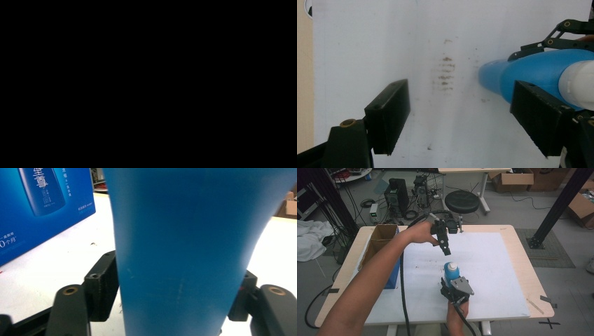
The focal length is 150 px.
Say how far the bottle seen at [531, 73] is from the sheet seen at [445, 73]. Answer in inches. 7
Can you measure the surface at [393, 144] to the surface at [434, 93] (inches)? 8
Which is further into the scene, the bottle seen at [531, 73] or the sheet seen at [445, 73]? sheet
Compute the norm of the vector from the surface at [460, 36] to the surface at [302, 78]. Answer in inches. 13
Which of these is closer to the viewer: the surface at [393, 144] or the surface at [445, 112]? surface at [393, 144]
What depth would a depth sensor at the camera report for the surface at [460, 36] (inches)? 11
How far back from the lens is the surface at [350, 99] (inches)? 12
